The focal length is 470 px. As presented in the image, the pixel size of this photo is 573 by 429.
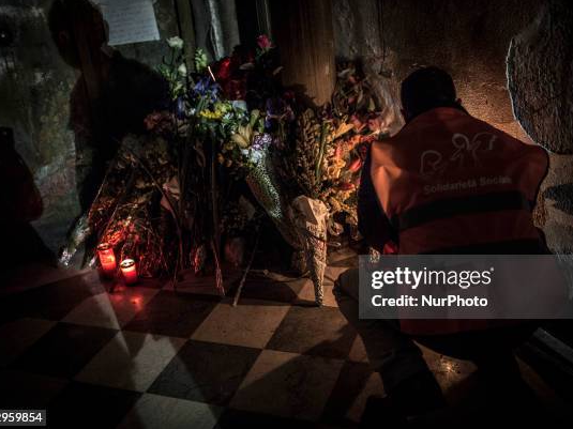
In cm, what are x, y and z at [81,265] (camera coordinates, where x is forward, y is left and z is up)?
(478, 205, -51)

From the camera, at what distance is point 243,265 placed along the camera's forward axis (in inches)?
175

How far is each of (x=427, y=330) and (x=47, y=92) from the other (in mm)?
4576

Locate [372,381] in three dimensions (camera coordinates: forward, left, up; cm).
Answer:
(281, -51, -100)

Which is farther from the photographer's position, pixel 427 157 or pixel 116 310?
pixel 116 310

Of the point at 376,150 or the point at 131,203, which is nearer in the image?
the point at 376,150

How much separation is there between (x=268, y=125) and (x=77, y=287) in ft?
7.55

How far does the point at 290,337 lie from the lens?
333cm

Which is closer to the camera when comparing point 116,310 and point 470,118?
point 470,118

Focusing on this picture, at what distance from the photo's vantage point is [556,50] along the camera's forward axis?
2.57m

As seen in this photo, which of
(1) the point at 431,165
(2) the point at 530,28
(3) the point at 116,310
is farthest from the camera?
(3) the point at 116,310

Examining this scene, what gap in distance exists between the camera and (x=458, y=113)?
7.20 feet

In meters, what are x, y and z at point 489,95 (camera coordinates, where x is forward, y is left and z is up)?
(3.14, -1.37, 0.80)

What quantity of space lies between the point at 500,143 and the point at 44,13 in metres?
4.62

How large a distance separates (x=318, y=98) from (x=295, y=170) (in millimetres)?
803

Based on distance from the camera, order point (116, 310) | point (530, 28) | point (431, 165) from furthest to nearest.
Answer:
point (116, 310)
point (530, 28)
point (431, 165)

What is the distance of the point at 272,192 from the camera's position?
392cm

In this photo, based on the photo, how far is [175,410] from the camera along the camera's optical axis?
278cm

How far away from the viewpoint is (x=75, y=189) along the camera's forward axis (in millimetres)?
5252

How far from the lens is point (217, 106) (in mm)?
4398

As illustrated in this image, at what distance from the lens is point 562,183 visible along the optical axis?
280 cm

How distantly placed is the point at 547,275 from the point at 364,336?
921 mm

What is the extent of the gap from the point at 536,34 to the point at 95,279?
4.06 metres
